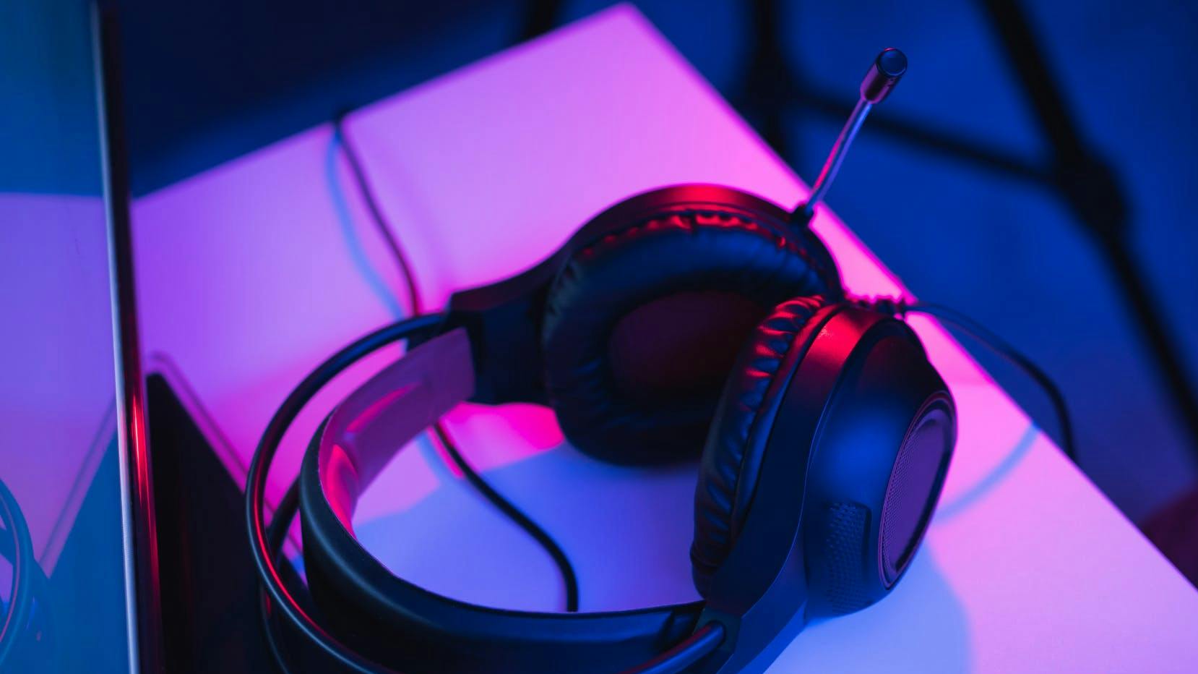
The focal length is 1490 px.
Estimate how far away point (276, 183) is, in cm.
66.8
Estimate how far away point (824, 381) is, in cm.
45.6
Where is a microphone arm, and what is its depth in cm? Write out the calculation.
Pixel: (866, 100)
Opposite edges: (799, 221), (897, 49)
Apparent size = sqrt((897 - 799)**2 + (221 - 49)**2) = 198 px
Real size ~ 6.5 cm
Depth = focal length * real size / apparent size = 1490 * 6.5 / 198 = 48.9 cm
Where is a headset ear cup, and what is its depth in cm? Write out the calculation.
Pixel: (668, 314)
Opposite edges: (565, 434), (767, 203)
Apparent size = sqrt((767 - 565)**2 + (434 - 203)**2) = 307 px
Real size ~ 10.7 cm
Depth = focal length * real size / apparent size = 1490 * 10.7 / 307 = 51.9 cm
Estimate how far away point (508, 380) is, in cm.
55.7
